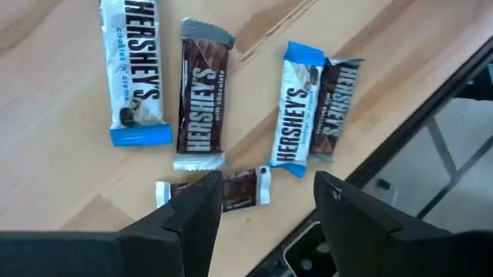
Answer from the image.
### How long is the dark brown candy bar at pixel x=341, y=69 from one end to the other?
It's about 3.2in long.

### What depth does the camera see the dark brown candy bar at pixel x=341, y=69 at?
Maybe 7.3in.

